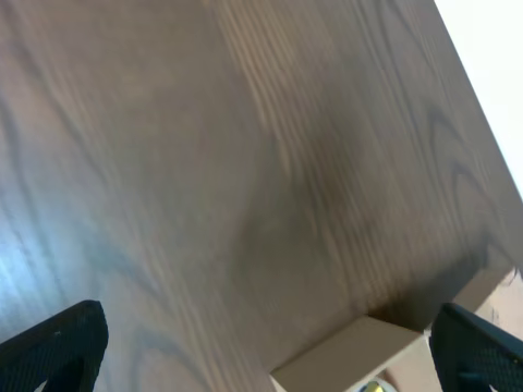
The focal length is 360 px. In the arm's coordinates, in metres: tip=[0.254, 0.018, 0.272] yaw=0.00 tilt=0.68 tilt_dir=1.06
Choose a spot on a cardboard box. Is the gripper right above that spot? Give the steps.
Cardboard box: pixel (374, 347)
Going straight down, the gripper lands at: (160, 262)
Error right in the picture ≈ 0.199 m
Error up in the picture ≈ -0.081 m
Picture right, in the arm's axes = (cos(yaw), sin(yaw)) = (cos(0.00), sin(0.00)) = (1.000, 0.000)
Picture up, in the arm's axes = (-sin(yaw), cos(yaw)) = (0.000, 1.000)
Move = error right × picture right + error up × picture up = 0.199 × (1.000, 0.000) + (-0.081) × (0.000, 1.000) = (0.199, -0.081) m
Target = tip + move = (0.254, 0.018) + (0.199, -0.081) = (0.453, -0.063) m
Length of the move = √(0.199² + (-0.081)²) = 0.215 m
Lined up (within 0.02 m)? 0.215 ≥ 0.02, so no
